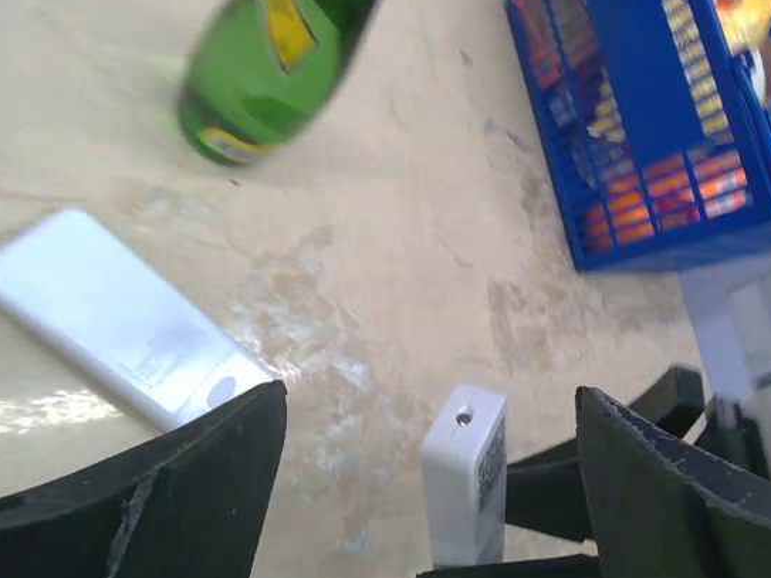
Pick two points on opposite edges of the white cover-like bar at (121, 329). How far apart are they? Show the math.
True size ≈ 5.3 cm
Endpoints: (87, 371), (164, 279)
Size in pixels = √((164 − 87)² + (371 − 279)²) = 120 px
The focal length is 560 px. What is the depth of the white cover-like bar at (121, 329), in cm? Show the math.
Depth = focal length × true size ÷ size in pixels = 560 × 5.3 ÷ 120 = 24.7 cm
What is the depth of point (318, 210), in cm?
36.5
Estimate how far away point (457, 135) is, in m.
0.489
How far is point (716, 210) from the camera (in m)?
0.448
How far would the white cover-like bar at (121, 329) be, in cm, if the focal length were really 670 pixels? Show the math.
Depth = focal length × true size ÷ size in pixels = 670 × 5.3 ÷ 120 = 29.6 cm
